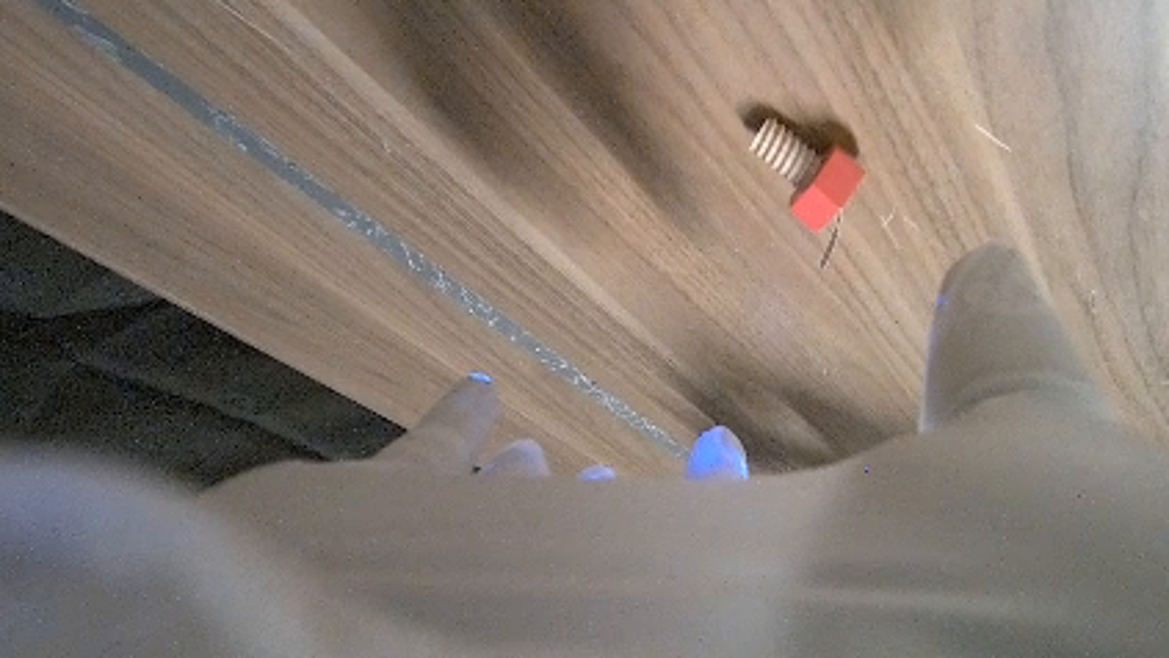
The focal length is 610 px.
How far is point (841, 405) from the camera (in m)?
0.337
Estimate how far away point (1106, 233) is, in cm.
20.1
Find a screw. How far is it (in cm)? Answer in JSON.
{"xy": [827, 175], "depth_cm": 18.7}
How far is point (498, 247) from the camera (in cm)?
29.0
